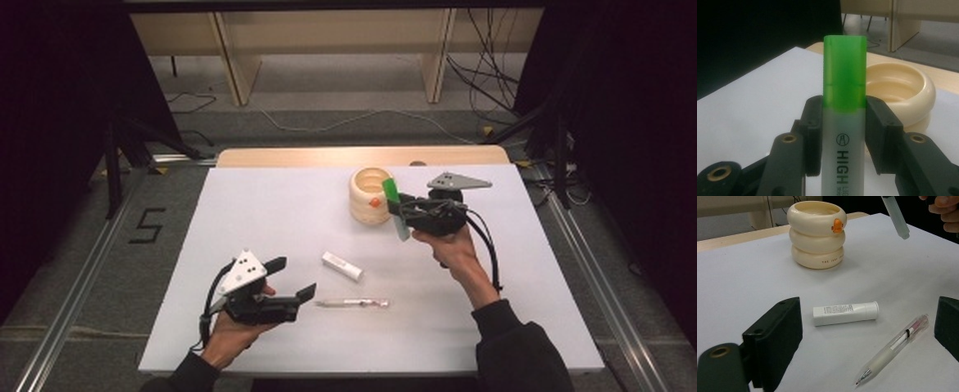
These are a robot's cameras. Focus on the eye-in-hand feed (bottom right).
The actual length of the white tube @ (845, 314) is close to 8.6 cm.
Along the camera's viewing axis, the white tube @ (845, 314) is 23.4 cm out.
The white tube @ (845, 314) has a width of 2.3 cm.
